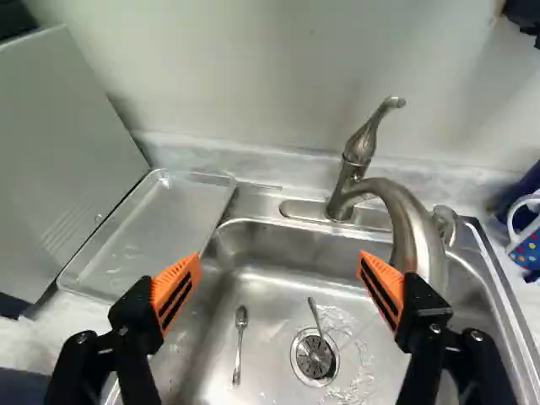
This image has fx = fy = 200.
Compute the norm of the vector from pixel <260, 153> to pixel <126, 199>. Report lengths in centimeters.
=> 32.4
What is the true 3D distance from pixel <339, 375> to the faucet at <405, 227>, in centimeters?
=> 43.3
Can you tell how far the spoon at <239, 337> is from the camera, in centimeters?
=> 49.0
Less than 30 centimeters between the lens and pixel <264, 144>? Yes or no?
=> No.
